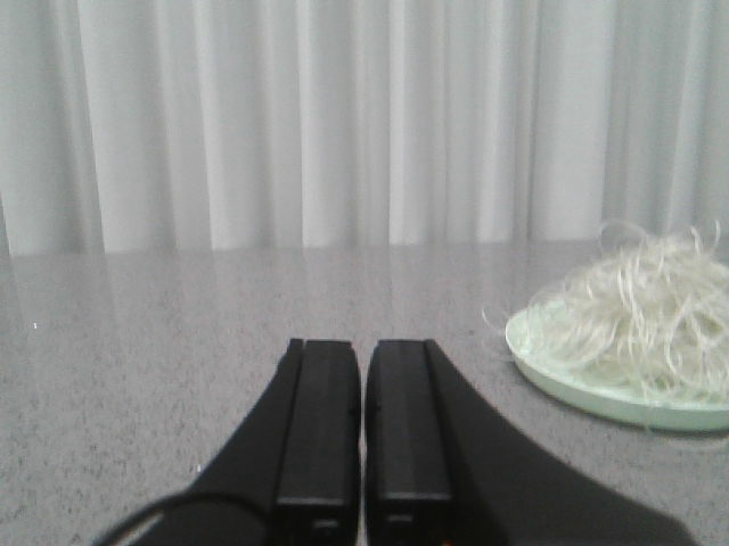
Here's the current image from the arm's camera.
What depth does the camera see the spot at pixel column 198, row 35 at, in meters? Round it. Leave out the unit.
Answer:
0.73
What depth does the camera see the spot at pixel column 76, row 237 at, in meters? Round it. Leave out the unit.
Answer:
0.82
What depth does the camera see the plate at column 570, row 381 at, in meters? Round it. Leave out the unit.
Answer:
0.35
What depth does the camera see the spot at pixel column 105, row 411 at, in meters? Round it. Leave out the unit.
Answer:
0.37
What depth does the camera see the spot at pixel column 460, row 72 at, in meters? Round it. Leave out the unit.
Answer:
0.77
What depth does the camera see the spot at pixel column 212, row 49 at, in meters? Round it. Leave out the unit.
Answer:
0.73
